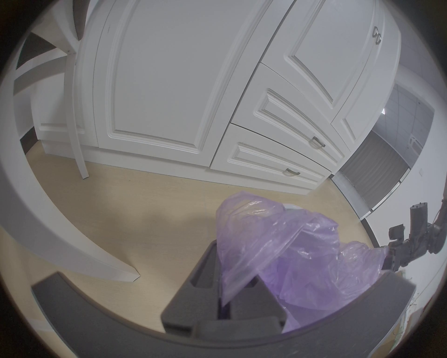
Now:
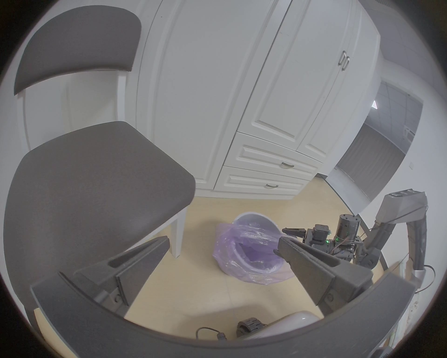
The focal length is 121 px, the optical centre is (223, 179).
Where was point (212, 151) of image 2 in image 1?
[215, 91]
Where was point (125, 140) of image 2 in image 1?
out of view
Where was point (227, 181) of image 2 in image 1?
[233, 154]
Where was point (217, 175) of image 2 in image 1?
[218, 141]
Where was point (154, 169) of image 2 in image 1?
out of view
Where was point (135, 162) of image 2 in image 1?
out of view
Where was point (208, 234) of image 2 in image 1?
[195, 241]
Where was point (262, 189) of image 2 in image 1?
[279, 176]
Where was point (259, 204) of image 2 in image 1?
[272, 198]
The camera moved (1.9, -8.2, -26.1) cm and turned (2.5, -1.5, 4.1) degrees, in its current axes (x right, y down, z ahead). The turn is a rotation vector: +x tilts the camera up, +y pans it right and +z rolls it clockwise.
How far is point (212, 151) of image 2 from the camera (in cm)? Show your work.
In image 1: (215, 91)
Lens distortion: too large to triangulate
Estimated depth ≈ 53.4 cm
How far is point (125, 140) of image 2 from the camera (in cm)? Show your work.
In image 1: out of view, so can't triangulate
Estimated depth ≈ 22.1 cm
